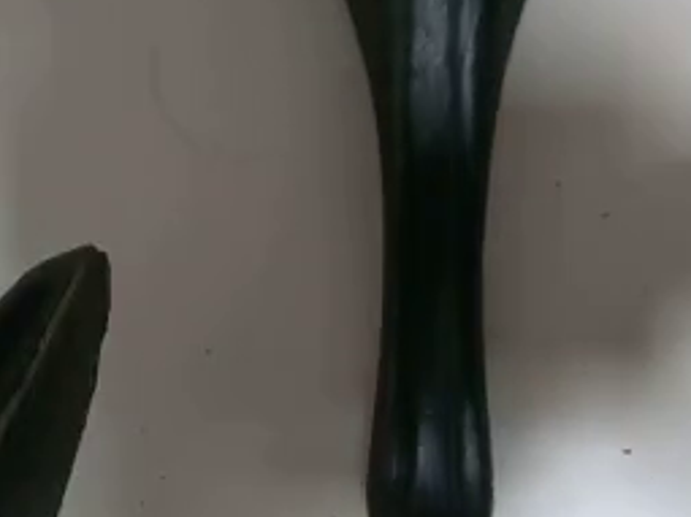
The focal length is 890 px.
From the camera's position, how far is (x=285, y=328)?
16.4 cm

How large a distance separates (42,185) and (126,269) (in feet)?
0.07

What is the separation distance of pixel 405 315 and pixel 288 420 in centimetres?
3.4

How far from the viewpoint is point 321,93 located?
0.527 ft

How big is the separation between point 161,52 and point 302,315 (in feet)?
0.18

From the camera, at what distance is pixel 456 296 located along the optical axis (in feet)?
0.48

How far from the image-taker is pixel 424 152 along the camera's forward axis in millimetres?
144

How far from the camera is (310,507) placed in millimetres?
166

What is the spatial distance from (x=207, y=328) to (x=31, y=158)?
0.04m

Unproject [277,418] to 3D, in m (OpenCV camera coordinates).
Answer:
(-0.013, 0.030, 0.165)

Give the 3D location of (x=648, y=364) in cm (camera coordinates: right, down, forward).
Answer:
(5.6, 2.0, 16.2)

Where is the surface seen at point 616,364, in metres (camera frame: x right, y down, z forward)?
(0.050, 0.020, 0.163)

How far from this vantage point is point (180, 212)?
0.534 ft

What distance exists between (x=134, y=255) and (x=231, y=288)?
1.9 cm

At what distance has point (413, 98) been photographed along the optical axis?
14.3 cm

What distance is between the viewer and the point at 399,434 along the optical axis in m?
0.15

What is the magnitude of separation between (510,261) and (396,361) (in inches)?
1.17

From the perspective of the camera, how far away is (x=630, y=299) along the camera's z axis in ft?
0.53
